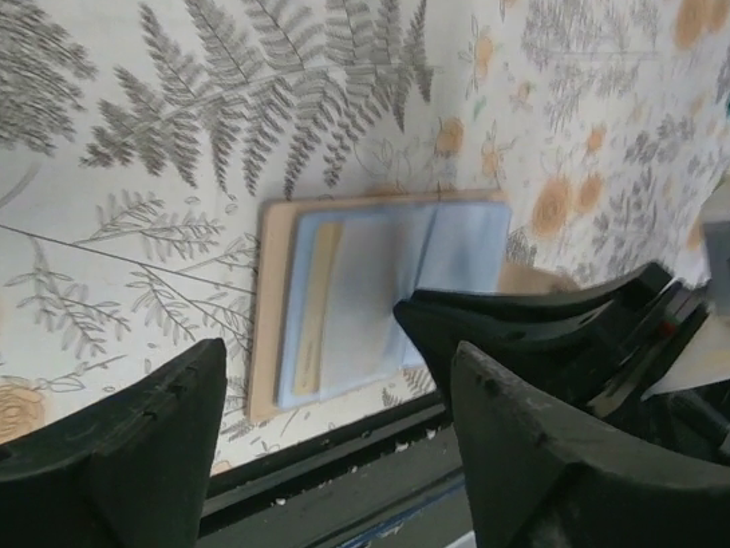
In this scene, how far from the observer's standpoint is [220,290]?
233 mm

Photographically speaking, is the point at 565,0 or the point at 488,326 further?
the point at 565,0

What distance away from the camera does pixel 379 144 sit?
10.24 inches

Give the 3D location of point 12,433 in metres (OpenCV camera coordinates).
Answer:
(-0.125, 0.057, 0.198)

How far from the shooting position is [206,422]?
0.418 feet

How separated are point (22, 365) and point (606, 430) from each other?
18.6cm

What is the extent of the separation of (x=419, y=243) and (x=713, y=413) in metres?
0.142

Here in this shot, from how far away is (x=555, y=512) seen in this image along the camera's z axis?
0.077 meters

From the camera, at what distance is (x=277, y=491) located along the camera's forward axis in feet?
0.986

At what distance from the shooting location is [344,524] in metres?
0.349

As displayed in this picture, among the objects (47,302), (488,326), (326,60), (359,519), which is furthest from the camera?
(359,519)

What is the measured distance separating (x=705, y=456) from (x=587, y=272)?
0.794 feet

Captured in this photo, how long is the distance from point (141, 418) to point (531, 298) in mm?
207

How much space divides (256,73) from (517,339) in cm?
14.9

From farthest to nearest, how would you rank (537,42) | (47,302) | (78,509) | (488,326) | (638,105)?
1. (638,105)
2. (537,42)
3. (488,326)
4. (47,302)
5. (78,509)

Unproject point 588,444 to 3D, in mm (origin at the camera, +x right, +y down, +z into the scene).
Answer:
(31, 24, 80)

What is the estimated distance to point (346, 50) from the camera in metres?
0.232

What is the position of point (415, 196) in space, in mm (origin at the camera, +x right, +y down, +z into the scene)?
(25, -38, 287)

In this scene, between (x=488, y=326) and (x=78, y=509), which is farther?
(x=488, y=326)

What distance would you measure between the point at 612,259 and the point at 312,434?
0.931 ft

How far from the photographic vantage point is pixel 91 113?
0.179m

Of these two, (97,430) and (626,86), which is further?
(626,86)

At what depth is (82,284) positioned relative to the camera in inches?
7.71
